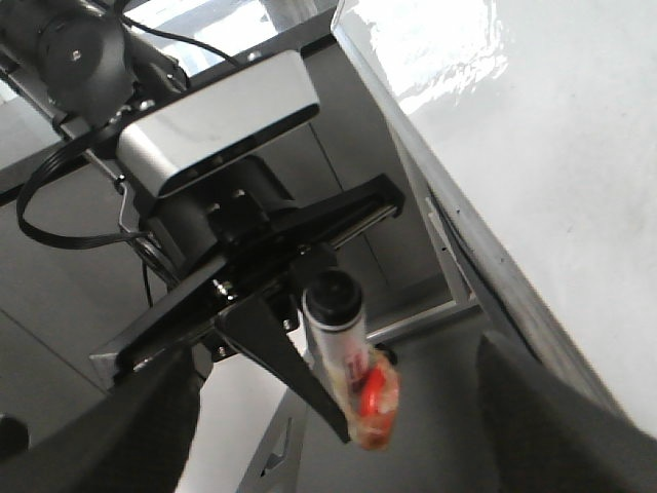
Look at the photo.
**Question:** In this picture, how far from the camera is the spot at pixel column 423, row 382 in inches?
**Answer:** 48.1

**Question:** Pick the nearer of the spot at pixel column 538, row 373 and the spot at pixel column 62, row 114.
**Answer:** spot at pixel column 538, row 373

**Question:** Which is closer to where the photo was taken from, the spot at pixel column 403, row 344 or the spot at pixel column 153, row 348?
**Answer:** spot at pixel column 153, row 348

